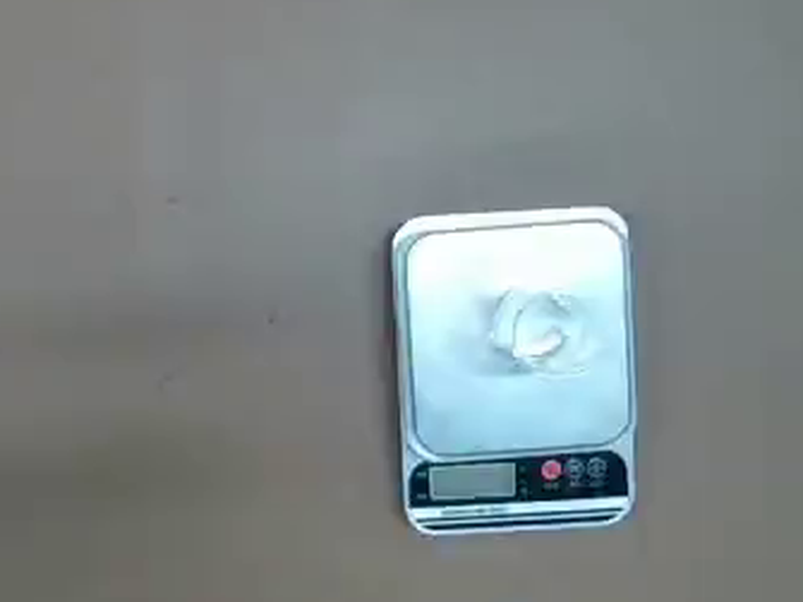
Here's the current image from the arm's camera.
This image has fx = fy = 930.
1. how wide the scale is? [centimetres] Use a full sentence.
The physical width of the scale comes out to 14.2cm.
